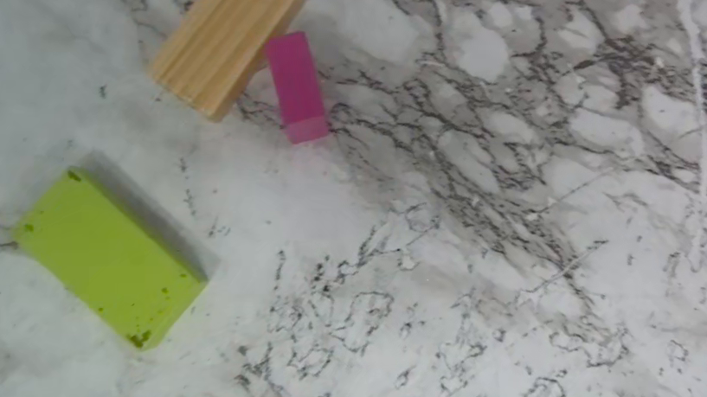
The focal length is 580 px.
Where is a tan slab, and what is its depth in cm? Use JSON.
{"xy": [228, 30], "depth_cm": 21.9}
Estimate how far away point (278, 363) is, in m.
0.22
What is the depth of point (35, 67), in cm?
22.2
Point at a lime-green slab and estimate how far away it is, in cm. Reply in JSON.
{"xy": [109, 257], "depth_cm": 20.3}
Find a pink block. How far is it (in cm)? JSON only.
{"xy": [295, 86], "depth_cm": 20.4}
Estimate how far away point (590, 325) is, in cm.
23.6
